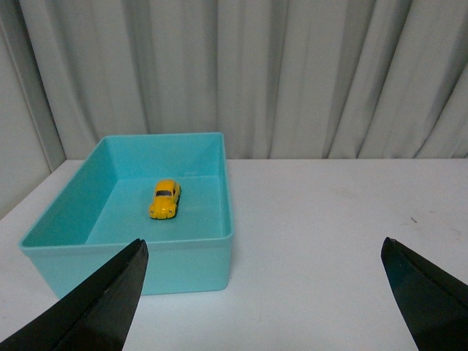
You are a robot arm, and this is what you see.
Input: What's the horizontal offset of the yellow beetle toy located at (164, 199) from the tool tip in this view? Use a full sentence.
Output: The horizontal offset in the image from the tool tip to the yellow beetle toy located at (164, 199) is 125 mm left.
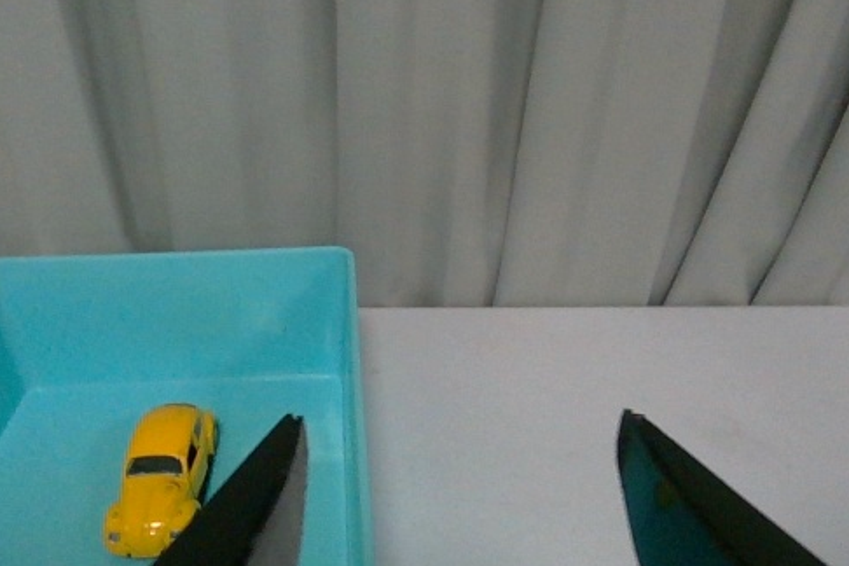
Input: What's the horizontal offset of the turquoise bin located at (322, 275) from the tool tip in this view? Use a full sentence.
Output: The horizontal offset in the image from the tool tip to the turquoise bin located at (322, 275) is 51 mm left.
